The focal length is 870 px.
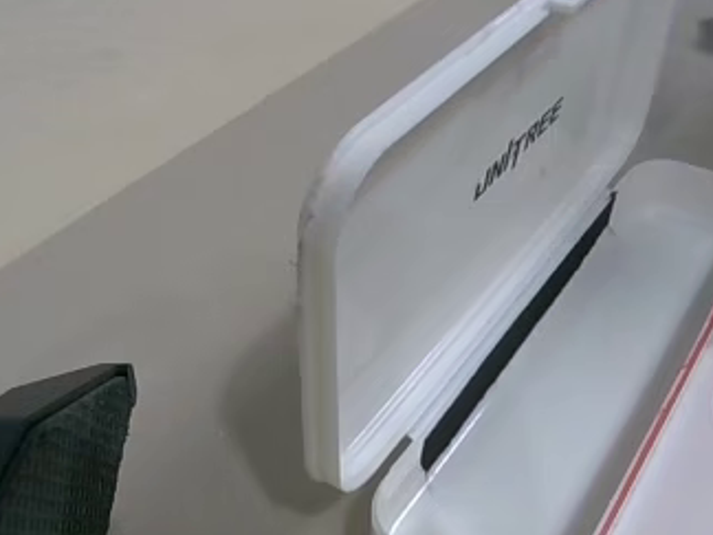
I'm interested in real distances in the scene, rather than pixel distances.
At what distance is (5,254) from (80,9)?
20.8cm

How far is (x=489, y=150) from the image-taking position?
0.679 feet

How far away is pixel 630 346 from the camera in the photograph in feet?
0.823

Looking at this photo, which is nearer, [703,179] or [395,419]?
[395,419]

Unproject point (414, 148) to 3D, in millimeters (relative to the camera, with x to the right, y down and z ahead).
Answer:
(11, -23, 170)

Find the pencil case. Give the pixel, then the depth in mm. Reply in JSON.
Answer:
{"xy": [593, 452], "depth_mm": 219}

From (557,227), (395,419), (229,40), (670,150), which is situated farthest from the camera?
(229,40)

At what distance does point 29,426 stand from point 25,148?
1.008 feet

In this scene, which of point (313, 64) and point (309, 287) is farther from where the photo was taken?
point (313, 64)

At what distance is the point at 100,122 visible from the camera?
37.2cm

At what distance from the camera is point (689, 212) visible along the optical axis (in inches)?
11.87

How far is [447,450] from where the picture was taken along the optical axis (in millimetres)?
221

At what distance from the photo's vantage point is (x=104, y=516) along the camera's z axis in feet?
0.299

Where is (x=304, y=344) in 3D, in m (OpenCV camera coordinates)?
(-0.009, 0.014, 0.157)

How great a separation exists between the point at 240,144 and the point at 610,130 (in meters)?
0.145

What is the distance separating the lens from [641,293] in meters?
0.270

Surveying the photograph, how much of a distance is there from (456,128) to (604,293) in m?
0.109

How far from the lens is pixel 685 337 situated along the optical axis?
0.827 feet
